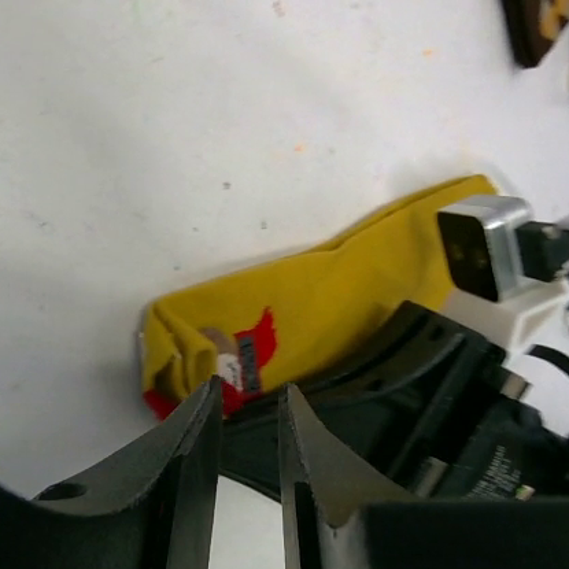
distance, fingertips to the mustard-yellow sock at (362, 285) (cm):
14
